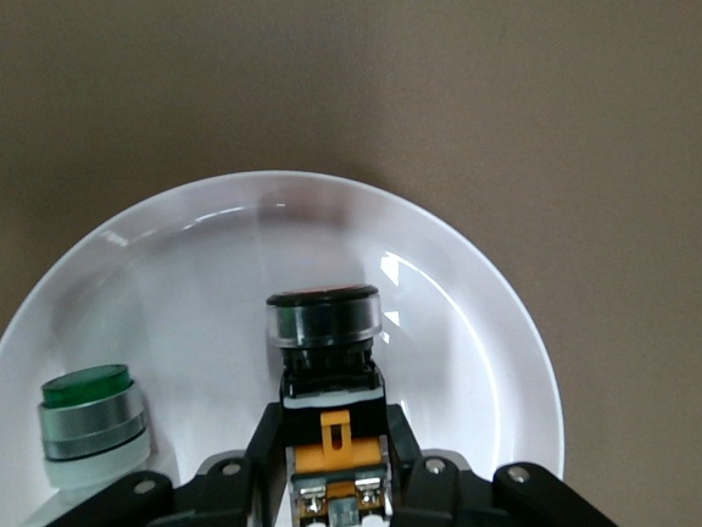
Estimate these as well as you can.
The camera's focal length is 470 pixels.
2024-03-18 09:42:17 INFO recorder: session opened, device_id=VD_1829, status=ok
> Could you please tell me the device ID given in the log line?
VD_1829
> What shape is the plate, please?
Round
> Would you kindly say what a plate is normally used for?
Serving or holding food
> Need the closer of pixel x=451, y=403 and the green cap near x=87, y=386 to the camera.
green cap near x=87, y=386
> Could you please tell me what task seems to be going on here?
The gripper seems to be picking up or placing a black-topped push-button part over a plate.
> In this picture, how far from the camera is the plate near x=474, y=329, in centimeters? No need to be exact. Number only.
16
